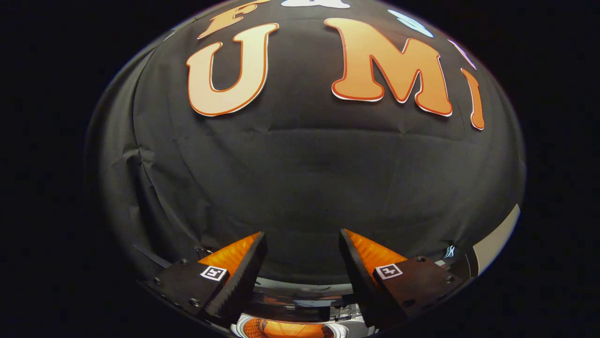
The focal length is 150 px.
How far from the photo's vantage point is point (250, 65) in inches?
10.77

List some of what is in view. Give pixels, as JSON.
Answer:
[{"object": "washing machine", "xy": [300, 303]}]

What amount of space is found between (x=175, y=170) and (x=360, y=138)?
674mm

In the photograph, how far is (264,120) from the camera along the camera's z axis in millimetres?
342

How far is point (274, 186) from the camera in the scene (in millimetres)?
415

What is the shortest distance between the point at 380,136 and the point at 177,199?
0.811 m

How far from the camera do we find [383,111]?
0.977 feet

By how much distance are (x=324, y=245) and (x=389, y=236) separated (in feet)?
0.822

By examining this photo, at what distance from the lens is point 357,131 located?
12.94 inches

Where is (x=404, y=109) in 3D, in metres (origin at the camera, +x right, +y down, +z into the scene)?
(0.252, -0.178, 0.286)

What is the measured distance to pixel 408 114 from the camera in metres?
0.290

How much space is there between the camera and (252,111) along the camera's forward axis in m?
0.335

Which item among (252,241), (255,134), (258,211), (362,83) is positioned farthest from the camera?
(258,211)

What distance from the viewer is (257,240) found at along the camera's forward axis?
0.125m

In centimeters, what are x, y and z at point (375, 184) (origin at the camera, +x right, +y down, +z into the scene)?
(19.5, 4.1, 38.0)

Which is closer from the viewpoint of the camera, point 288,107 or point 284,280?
point 288,107

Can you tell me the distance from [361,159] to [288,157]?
18.2 centimetres

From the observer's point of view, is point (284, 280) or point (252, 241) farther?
point (284, 280)
